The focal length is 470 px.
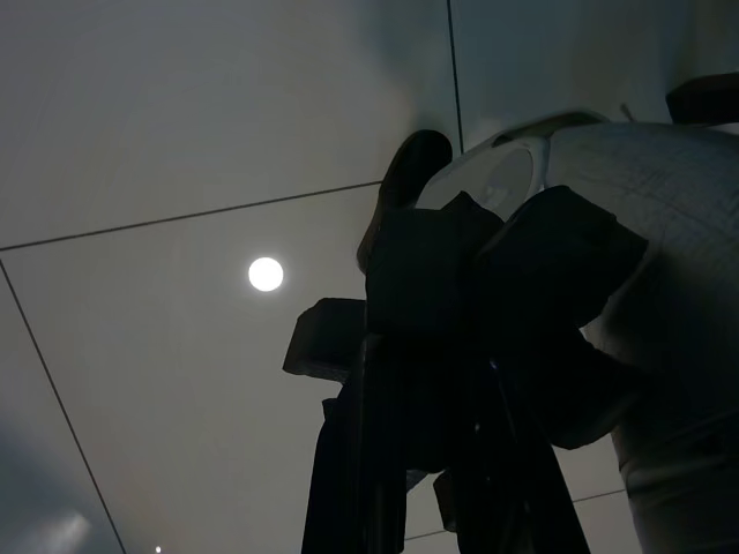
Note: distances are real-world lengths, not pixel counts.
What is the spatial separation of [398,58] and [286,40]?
13.0 cm

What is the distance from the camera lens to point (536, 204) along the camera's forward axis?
0.11 metres

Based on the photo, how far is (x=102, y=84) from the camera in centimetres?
52.8

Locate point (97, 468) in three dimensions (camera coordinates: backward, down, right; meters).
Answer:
(-0.671, 0.273, -0.396)

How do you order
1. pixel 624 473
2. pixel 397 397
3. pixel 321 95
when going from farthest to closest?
pixel 321 95, pixel 624 473, pixel 397 397

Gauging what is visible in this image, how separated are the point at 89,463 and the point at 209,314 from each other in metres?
0.29

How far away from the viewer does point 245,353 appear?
25.34 inches

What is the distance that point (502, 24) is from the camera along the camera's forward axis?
0.55 m

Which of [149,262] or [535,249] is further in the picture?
[149,262]

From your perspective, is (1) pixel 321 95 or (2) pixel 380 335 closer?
(2) pixel 380 335

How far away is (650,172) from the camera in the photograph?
0.474 ft

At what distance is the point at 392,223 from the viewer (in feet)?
0.36

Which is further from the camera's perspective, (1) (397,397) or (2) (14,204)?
(2) (14,204)

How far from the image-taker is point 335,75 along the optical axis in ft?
1.80

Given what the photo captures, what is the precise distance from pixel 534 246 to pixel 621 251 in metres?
0.02

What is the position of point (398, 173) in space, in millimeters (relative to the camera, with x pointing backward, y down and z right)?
(-571, -126, 31)

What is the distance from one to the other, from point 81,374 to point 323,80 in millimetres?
498

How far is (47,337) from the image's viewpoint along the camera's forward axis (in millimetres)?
607

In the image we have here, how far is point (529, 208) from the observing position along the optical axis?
0.374 feet

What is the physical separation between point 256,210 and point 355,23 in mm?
247

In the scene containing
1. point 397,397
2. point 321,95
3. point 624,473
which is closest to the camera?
point 397,397

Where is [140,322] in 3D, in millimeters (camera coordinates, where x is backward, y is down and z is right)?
(-617, 59, -307)

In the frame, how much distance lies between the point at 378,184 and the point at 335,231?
0.265ft
